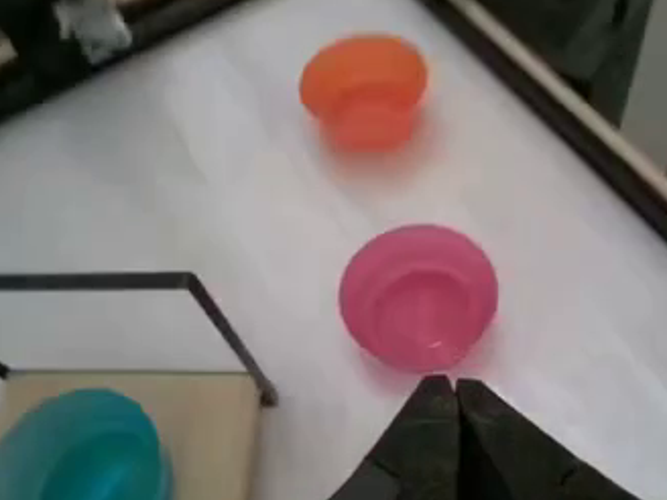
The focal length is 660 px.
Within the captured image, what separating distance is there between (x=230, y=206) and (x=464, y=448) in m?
0.57

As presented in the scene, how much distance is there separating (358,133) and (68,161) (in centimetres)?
31.6

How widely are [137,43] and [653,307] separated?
2.063 ft

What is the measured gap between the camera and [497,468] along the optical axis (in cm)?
7.1

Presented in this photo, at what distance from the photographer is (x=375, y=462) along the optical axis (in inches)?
2.88

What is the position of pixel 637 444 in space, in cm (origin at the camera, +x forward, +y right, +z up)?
(44.3, 21.6, -13.8)

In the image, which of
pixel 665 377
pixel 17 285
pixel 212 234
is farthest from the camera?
pixel 212 234

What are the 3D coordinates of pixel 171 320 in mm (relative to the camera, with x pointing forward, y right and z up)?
(583, -138, -62)

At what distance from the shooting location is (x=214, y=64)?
0.76 meters

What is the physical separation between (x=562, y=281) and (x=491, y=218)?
8.7cm

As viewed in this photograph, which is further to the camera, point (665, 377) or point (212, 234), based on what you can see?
point (212, 234)

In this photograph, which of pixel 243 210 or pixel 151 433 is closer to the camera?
pixel 151 433

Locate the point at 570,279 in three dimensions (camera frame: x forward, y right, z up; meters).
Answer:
(0.525, 0.194, -0.024)

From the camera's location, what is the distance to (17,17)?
27.62 inches

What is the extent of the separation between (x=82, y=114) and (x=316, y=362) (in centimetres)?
41.7

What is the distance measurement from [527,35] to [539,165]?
1.875 feet

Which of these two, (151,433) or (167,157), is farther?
(167,157)

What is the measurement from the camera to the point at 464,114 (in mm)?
647

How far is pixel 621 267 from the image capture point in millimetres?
520

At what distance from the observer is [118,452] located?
0.46m

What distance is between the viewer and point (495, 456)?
0.242 feet

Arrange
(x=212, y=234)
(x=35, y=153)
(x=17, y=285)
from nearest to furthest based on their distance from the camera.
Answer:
(x=17, y=285) < (x=212, y=234) < (x=35, y=153)

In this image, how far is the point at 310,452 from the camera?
493 millimetres
